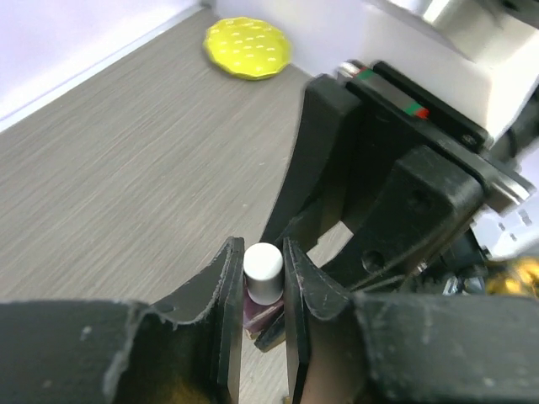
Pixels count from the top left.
fingertips—the white cap distance? Answer in centimetres. A rough figure will do. Leave out the unit.

2

